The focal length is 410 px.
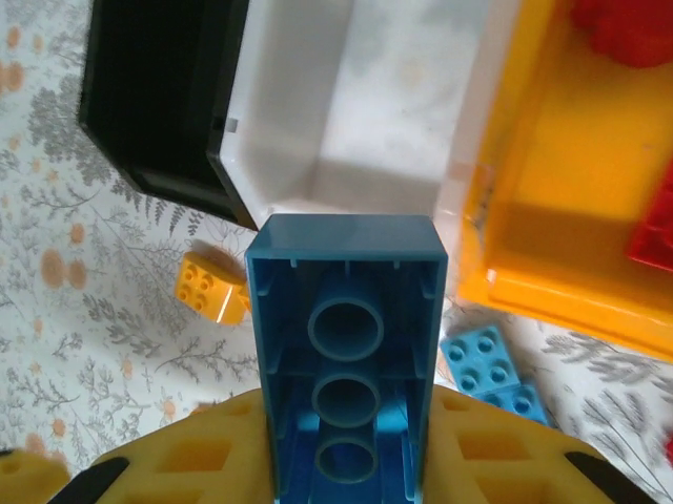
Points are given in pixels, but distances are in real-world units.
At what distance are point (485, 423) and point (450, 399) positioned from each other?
0.01m

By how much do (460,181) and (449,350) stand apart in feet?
0.33

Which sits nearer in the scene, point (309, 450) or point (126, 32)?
point (309, 450)

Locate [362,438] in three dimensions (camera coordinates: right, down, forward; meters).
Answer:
(0.005, 0.038, 0.084)

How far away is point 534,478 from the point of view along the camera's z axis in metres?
0.06

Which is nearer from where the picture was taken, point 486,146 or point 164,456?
point 164,456

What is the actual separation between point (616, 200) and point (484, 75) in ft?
0.33

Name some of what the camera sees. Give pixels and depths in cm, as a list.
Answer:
- orange container (568, 219): 20.5 cm
- white container (347, 105): 25.5 cm
- light blue lego (345, 347): 7.7 cm
- black container (158, 95): 28.9 cm

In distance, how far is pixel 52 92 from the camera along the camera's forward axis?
1.288 ft

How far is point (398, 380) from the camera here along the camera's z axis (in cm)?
8.9

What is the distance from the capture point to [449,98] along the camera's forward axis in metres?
0.23

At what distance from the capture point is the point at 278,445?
0.09 metres

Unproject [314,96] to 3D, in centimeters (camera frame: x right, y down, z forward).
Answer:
(-1.5, -9.2, 24.3)

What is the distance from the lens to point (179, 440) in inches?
2.79

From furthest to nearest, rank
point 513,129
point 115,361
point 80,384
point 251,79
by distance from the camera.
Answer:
point 80,384 > point 115,361 > point 251,79 > point 513,129

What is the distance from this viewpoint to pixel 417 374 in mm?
77

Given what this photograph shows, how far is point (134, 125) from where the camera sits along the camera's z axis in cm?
27.8

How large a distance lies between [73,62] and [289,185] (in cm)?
28.8
